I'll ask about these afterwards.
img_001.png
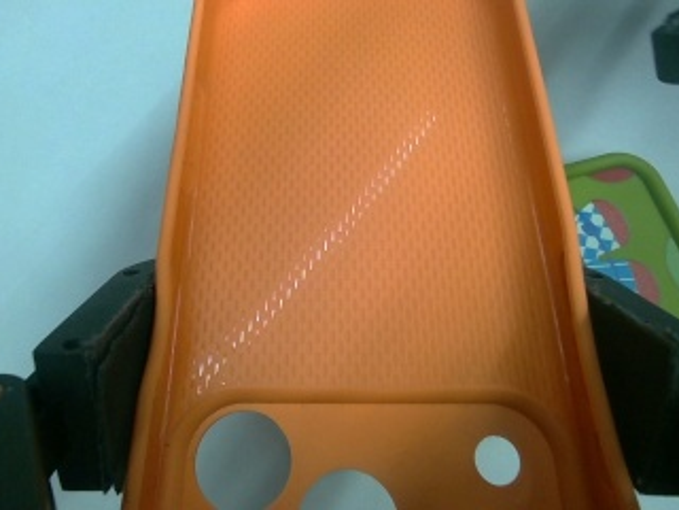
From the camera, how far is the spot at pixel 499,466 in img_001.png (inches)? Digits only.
6.0
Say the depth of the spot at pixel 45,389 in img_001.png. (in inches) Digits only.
2.3
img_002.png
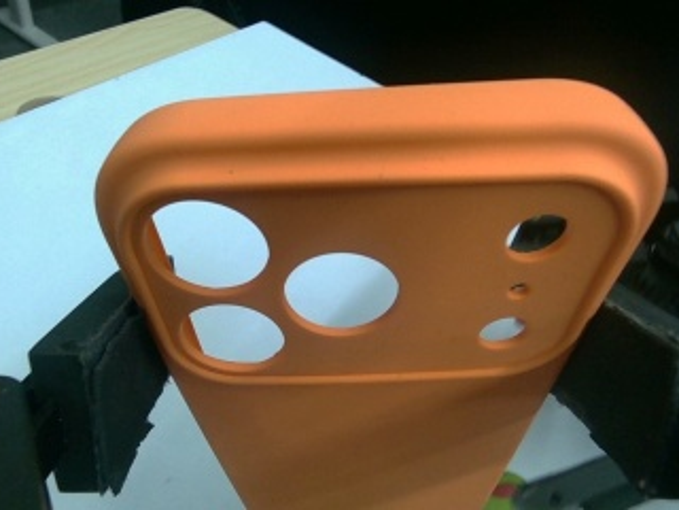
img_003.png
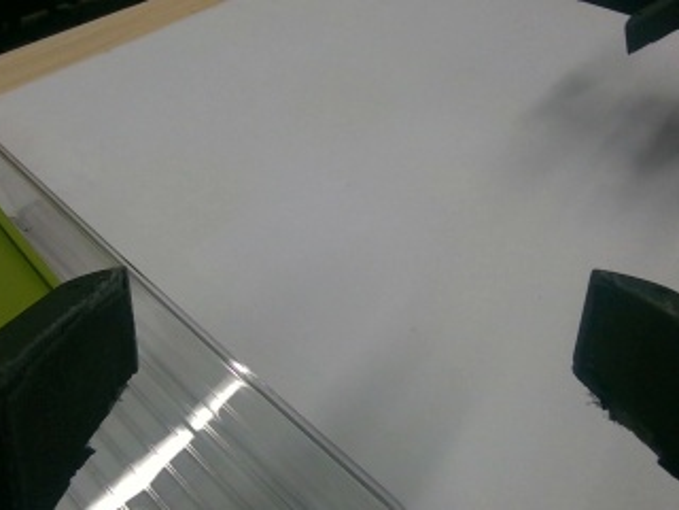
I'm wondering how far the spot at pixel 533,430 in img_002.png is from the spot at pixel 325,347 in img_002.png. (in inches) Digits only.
8.9
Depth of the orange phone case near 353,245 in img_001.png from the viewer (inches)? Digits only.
3.4
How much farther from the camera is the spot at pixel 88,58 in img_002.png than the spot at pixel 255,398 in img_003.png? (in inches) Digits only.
7.9
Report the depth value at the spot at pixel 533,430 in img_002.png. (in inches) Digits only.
10.2
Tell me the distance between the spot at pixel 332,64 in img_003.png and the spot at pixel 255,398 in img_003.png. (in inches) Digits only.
11.1
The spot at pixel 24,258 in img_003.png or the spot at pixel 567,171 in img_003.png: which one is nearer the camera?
spot at pixel 24,258 in img_003.png
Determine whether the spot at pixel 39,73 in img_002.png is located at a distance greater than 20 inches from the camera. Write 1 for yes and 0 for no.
0
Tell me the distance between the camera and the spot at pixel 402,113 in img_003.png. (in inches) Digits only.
13.4
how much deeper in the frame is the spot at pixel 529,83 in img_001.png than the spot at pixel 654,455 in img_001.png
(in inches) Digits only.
1.2
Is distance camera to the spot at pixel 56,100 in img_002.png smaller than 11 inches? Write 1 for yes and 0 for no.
0
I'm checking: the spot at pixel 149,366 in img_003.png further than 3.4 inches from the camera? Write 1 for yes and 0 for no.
1
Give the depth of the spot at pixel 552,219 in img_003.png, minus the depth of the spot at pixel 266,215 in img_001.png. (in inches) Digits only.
7.8
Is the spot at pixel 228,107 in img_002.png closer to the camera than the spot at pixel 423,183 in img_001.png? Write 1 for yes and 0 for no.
1
